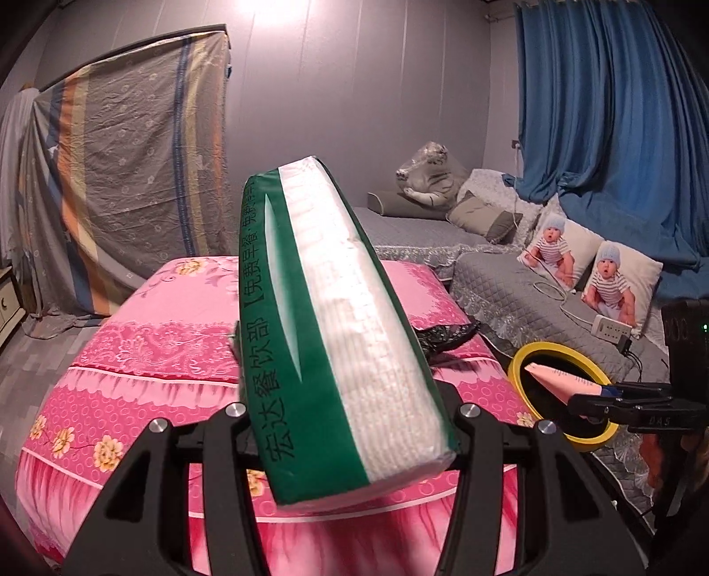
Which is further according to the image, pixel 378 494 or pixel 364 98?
pixel 364 98

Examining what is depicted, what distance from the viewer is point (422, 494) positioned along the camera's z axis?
0.646 feet

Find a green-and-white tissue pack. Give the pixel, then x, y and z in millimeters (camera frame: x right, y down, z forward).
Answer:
(328, 328), at (-7, 11, 76)

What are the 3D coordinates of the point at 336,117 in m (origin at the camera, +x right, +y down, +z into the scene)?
(-0.135, -1.251, 1.710)

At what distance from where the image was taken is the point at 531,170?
60.78 inches

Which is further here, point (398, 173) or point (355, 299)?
point (398, 173)

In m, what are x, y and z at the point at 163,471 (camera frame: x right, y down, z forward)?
(-0.048, 0.046, 0.043)

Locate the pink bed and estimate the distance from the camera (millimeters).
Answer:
[146, 355], 321 millimeters

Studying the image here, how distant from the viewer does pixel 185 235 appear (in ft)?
4.15

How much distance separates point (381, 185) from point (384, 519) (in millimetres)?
2168

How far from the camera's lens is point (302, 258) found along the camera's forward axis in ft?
0.31

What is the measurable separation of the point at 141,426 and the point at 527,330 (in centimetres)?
114.3

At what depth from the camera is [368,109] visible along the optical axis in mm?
1745

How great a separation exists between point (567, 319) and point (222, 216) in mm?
1709

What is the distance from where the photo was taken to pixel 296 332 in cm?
7.7

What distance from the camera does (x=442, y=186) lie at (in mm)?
1962

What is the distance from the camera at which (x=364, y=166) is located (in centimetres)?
196.0

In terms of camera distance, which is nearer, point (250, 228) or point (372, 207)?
point (250, 228)

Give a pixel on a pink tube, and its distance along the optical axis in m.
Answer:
[558, 379], 0.180 m

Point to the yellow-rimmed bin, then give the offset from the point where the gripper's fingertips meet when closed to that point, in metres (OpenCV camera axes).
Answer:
(516, 359), offset (0.298, 0.096, 0.296)
